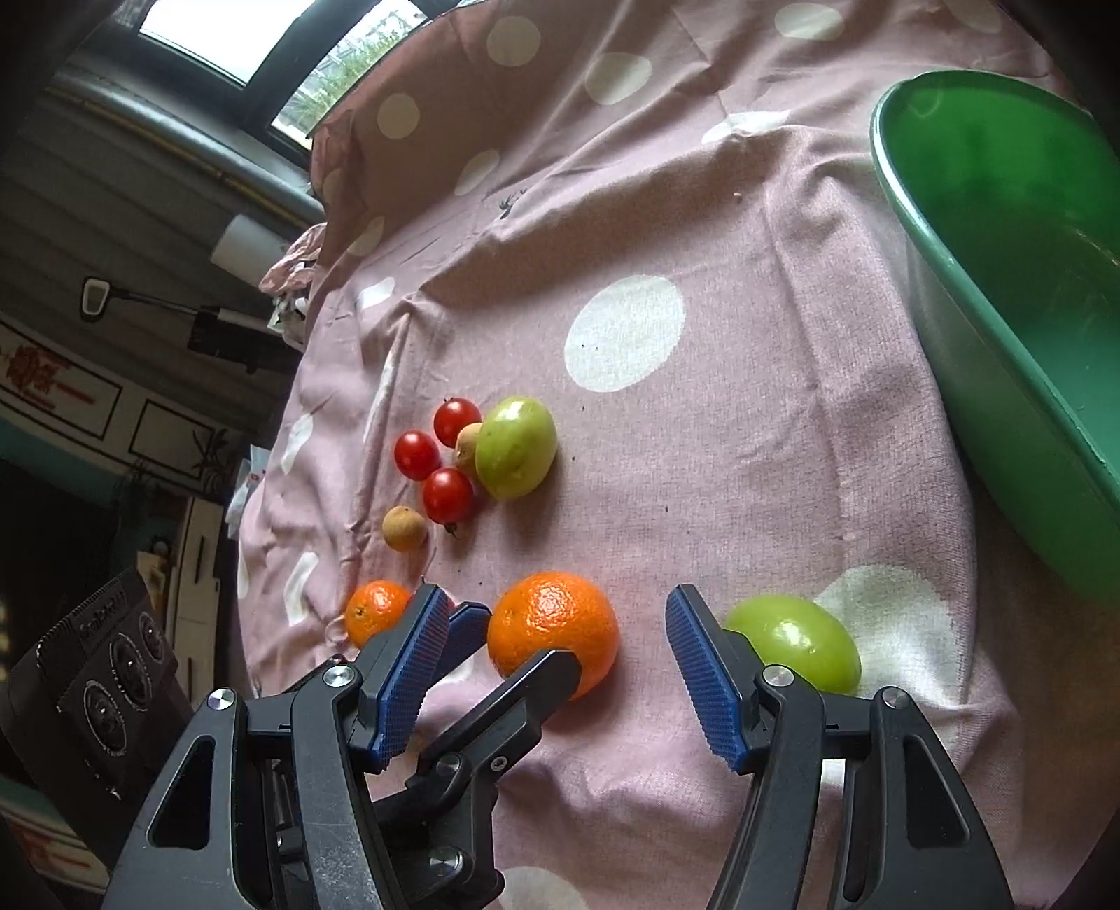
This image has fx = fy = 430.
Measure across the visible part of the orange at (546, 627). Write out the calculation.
Physical size ≈ 4.5 cm
Edge pixels: (493, 609), (618, 652)
Size in pixels = √((618 − 493)² + (652 − 609)²) = 132 px
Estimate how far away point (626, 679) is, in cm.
14.4
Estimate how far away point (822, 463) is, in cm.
11.7
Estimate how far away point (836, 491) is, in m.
0.11
